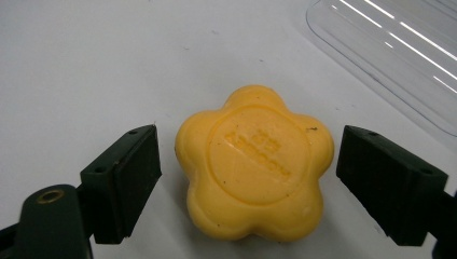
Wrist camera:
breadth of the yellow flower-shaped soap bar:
5.7 cm.
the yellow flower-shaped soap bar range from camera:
8.5 cm.
